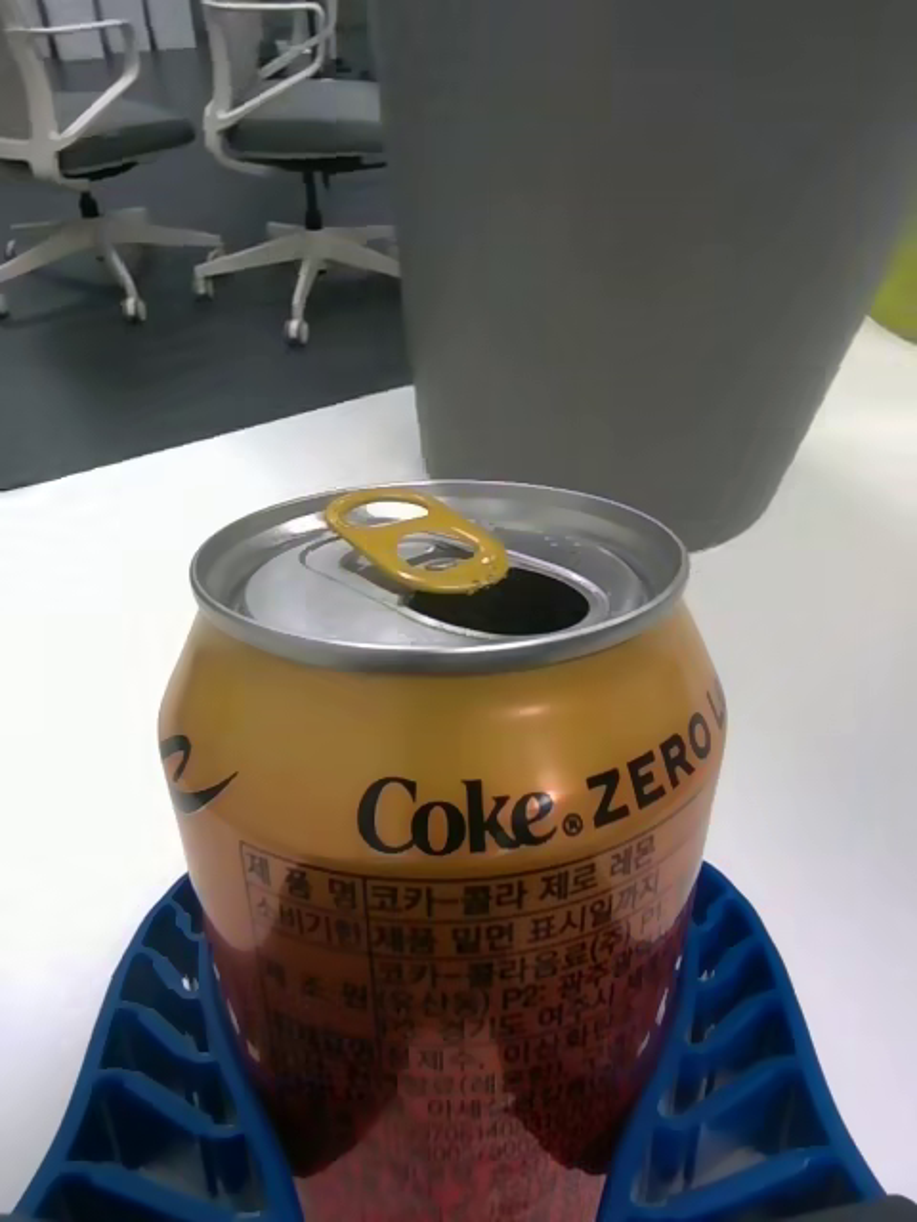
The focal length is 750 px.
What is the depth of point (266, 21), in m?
1.78
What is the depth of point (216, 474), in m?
0.32
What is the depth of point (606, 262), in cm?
20.2
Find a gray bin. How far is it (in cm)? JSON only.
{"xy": [652, 231], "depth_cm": 19.4}
